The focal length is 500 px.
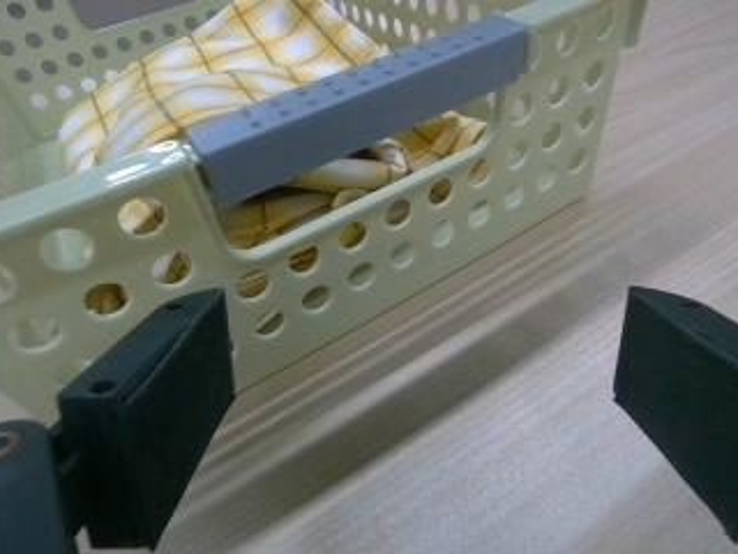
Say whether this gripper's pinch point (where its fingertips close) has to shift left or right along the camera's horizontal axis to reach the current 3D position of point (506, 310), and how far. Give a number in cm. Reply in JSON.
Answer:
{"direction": "right", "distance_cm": 3.0}

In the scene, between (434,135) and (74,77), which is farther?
(74,77)

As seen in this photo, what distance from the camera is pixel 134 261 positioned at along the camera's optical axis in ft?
0.346

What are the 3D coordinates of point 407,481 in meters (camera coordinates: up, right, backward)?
(-0.051, 0.010, -0.123)

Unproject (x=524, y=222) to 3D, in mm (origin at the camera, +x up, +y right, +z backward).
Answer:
(19, 56, -177)

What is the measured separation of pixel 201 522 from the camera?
0.409 feet

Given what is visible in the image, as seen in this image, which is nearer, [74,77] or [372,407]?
[372,407]

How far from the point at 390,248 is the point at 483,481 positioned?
6.7 centimetres

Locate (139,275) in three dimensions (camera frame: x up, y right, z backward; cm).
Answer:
(0.0, -4.9, -10.8)

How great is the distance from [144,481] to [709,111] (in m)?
0.265

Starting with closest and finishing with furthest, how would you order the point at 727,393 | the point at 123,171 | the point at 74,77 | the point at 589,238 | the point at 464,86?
the point at 727,393, the point at 123,171, the point at 464,86, the point at 589,238, the point at 74,77

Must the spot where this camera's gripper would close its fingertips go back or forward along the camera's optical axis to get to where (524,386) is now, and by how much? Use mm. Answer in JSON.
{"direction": "forward", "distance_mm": 24}

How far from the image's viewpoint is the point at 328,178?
0.552 ft

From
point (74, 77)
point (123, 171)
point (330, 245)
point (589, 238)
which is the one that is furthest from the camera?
point (74, 77)

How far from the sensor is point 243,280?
0.126 metres

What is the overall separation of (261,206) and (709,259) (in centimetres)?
14.8

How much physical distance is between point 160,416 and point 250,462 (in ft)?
0.226

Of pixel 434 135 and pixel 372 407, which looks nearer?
pixel 372 407

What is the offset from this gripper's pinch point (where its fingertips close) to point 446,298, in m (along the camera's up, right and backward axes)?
(0.000, 0.012, -0.052)

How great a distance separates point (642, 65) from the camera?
10.58 inches

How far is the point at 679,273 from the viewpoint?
157 mm

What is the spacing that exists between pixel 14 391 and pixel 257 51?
0.201 meters

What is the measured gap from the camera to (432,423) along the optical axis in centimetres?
13.4

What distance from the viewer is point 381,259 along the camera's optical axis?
0.483 ft

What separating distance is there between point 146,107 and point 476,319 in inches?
5.27

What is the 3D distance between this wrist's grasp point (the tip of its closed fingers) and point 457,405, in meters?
0.038

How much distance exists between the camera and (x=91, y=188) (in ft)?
0.284
